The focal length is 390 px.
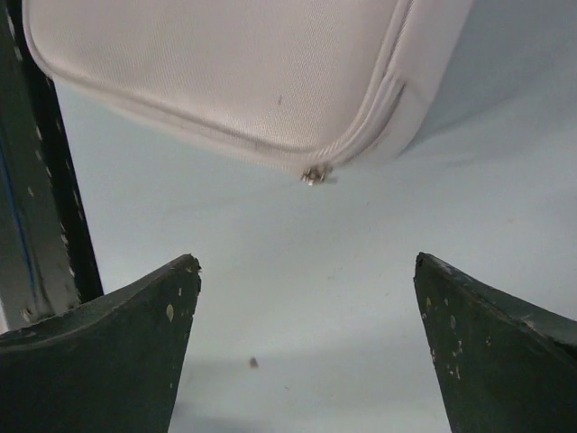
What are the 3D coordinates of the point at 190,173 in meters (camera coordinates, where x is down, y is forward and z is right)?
(-0.034, 0.311, -0.077)

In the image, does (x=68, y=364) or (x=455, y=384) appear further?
(x=455, y=384)

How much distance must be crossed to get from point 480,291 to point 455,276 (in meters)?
0.014

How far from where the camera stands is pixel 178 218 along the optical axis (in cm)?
32.3

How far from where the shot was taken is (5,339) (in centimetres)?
7.6

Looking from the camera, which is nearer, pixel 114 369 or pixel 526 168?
pixel 114 369

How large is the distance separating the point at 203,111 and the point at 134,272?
21.2 cm

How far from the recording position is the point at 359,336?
27.0cm

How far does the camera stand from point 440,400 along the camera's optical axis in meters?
0.251

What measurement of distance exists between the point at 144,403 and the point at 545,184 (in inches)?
8.81

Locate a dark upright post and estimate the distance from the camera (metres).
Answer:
(7, 162), 0.399 metres

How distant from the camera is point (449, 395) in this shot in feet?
0.371

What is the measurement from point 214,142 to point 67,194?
0.838 ft

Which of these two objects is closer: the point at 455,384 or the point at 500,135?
the point at 455,384

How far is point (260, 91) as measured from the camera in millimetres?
177

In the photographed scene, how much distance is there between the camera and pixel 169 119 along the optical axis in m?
0.202

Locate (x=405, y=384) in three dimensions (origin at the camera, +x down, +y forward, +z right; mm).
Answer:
(115, 260, 80)

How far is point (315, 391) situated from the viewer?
0.952ft
